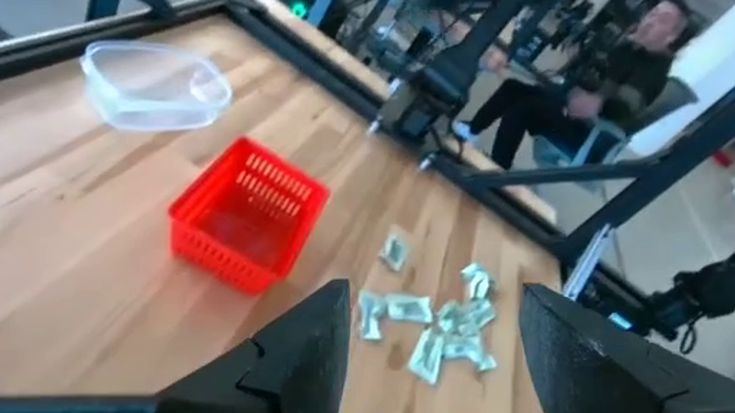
how much do we shift the wrist sideways to center the fingers on the basket at x=244, y=214
Use mm. Reply in plain English.
=> The left/right displacement of the basket at x=244, y=214 relative to the tool tip is 176 mm to the left.
With 600 mm more along my pointing direction, would I still be short of the basket at x=244, y=214? Yes or no?
=> no
